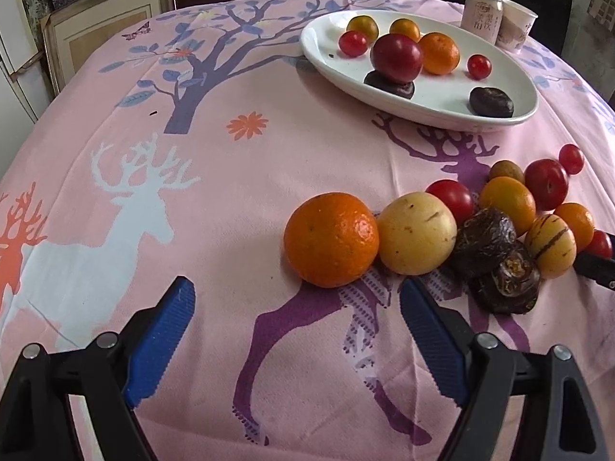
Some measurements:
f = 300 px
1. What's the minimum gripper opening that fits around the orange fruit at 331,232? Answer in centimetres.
4.4 cm wide.
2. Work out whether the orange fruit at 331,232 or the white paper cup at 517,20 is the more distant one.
Probably the white paper cup.
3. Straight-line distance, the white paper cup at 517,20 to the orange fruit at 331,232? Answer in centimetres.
Best guess: 47.9 cm.
